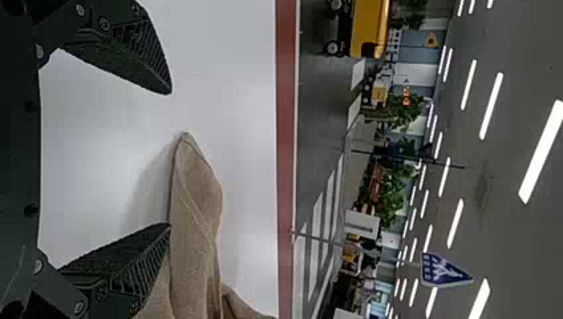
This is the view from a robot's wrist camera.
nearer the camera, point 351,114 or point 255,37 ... point 255,37
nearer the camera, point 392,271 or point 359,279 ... point 359,279
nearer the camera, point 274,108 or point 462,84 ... point 274,108
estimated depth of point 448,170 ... 8.07 metres
